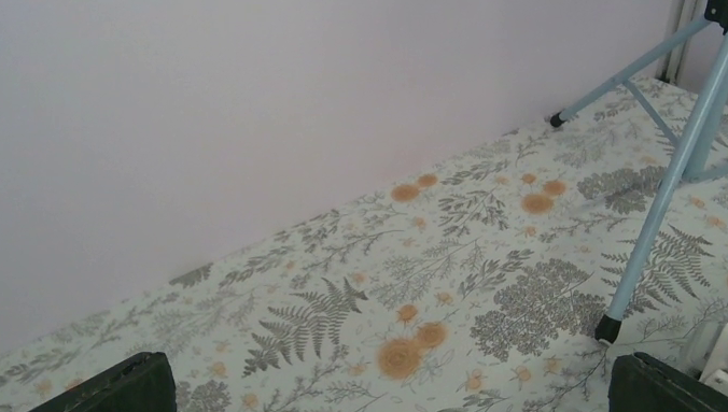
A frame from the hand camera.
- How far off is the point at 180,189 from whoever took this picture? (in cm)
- The point at 180,189 is at a depth of 56.0 centimeters.
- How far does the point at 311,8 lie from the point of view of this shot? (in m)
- The distance from the camera to the point at 311,8 is 0.509 meters.
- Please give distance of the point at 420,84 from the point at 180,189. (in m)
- The point at 420,84 and the point at 180,189 are 0.331 meters apart.
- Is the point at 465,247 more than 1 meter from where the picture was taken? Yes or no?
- no
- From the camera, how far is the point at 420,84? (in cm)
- Measured from the camera, the point at 420,84 is 62.1 centimeters away.
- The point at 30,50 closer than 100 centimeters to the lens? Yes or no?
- yes
